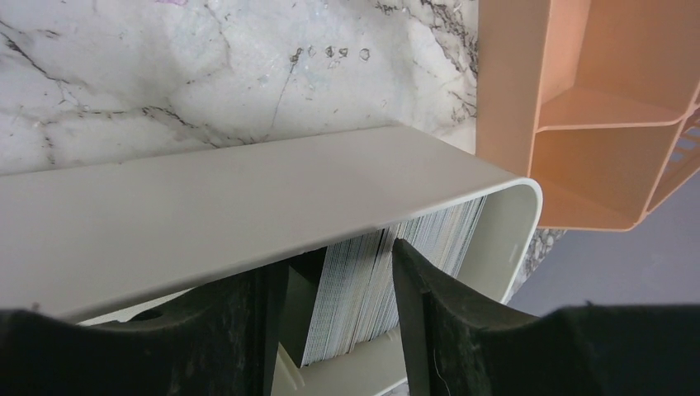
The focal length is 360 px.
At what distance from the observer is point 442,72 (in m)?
0.200

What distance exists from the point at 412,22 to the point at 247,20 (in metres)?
0.082

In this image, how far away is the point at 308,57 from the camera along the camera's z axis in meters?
0.154

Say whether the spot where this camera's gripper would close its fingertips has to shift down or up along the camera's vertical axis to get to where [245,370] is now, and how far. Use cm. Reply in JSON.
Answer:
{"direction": "down", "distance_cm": 2.4}

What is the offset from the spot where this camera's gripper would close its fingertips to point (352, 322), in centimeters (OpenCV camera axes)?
(0.5, 3.7, 1.6)

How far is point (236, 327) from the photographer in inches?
3.24

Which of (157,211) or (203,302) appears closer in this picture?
(203,302)

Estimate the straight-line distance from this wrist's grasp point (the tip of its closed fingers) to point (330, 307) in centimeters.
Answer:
2.7

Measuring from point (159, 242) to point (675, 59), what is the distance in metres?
0.247

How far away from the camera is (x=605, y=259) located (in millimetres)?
422

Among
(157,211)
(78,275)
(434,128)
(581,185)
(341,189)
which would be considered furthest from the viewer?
(581,185)

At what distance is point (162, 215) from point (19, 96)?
61 mm

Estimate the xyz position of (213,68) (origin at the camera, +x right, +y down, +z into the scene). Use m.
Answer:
(-0.053, -0.050, 0.136)

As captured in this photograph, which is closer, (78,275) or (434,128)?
(78,275)

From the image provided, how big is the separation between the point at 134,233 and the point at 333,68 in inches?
4.28

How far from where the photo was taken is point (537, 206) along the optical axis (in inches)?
6.05

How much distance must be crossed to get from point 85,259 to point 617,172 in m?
0.285

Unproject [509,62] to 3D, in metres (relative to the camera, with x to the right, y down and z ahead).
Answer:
(0.086, -0.075, 0.194)

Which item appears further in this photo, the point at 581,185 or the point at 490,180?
the point at 581,185

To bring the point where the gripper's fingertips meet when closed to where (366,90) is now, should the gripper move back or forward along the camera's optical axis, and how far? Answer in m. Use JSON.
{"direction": "forward", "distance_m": 0.029}

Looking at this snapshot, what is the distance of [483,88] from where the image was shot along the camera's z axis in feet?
0.718

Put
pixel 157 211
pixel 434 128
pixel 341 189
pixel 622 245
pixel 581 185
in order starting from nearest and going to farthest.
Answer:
pixel 157 211
pixel 341 189
pixel 434 128
pixel 581 185
pixel 622 245

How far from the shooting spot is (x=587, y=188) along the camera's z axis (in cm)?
25.9

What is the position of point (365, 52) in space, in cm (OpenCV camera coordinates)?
(0.6, -7.0, 16.8)

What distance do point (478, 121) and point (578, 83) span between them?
6.7 cm

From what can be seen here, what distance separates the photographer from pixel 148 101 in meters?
0.130

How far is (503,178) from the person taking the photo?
14.0cm
